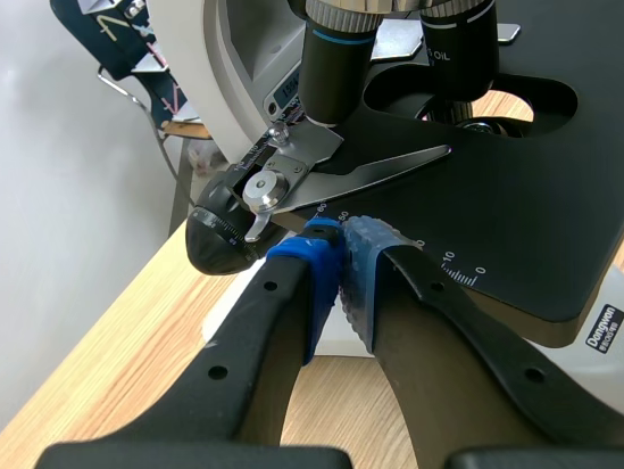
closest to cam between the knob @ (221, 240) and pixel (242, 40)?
Pixel (242, 40).
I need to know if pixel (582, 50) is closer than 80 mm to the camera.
No.
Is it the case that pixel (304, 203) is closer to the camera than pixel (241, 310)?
No.
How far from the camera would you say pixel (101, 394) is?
Approximately 391 mm.
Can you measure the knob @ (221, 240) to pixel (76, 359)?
Approximately 287 mm.
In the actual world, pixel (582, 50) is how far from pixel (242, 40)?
Approximately 127 mm.
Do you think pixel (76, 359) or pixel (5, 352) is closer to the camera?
Pixel (76, 359).
